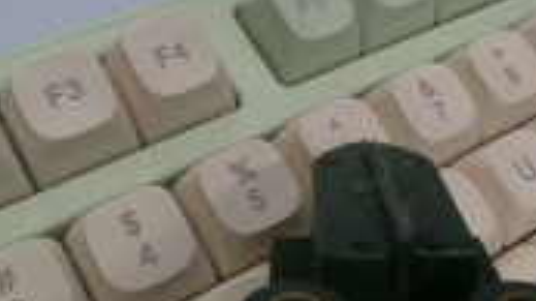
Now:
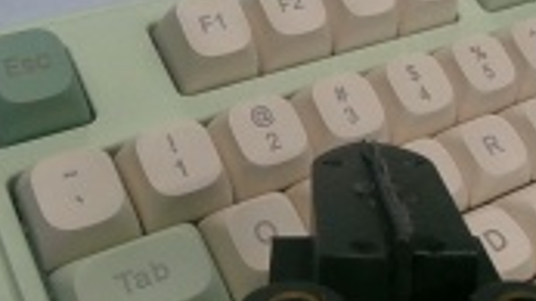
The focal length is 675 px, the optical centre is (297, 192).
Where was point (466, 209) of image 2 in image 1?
out of view
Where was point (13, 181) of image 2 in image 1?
out of view
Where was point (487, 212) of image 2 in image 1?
out of view
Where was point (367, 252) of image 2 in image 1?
on the gripper
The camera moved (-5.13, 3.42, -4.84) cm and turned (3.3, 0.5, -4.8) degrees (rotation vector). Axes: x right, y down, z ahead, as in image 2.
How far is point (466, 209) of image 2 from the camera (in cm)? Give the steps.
Match in image 1: out of view, so can't triangulate
Estimated depth ≈ 14.1 cm
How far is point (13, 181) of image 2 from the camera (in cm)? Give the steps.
Match in image 1: out of view, so can't triangulate
Estimated depth ≈ 12.3 cm
